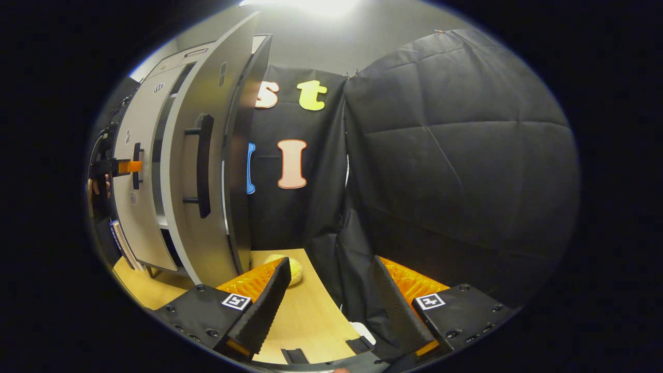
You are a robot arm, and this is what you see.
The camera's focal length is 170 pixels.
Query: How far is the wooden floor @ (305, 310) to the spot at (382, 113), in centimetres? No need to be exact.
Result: Approx. 93 cm.
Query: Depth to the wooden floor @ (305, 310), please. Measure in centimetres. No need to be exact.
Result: Approx. 43 cm.
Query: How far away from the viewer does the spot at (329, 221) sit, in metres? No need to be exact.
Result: Approx. 1.04 m.
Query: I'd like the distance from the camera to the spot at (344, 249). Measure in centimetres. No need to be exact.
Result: Approx. 97 cm.
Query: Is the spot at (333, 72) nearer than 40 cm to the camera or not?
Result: No.
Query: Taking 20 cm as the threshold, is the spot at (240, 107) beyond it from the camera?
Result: Yes.
